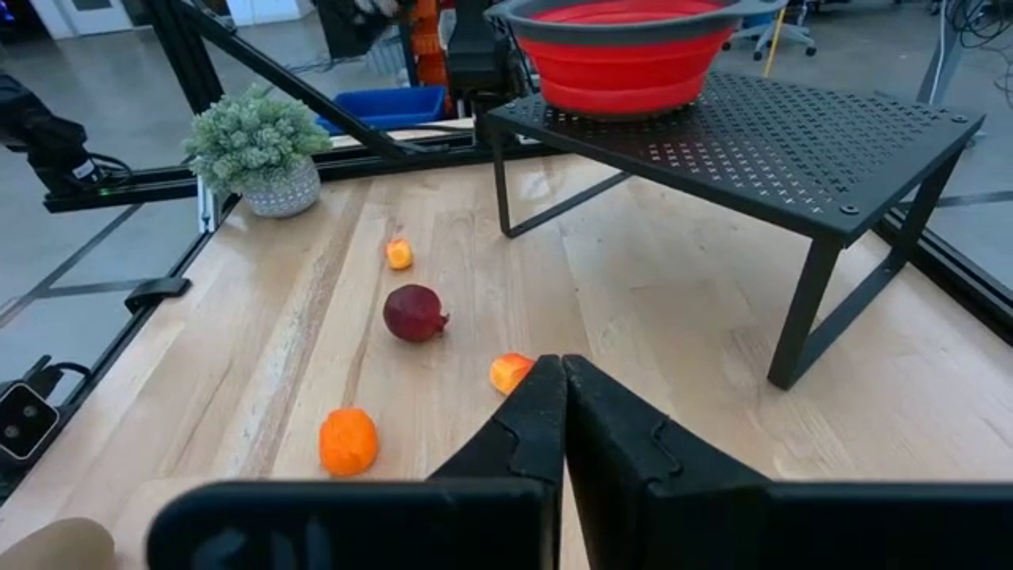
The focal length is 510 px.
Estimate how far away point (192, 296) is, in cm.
52.7
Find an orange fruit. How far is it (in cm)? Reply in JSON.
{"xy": [512, 366], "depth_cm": 37.4}
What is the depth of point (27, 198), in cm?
301.7
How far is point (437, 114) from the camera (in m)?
2.40
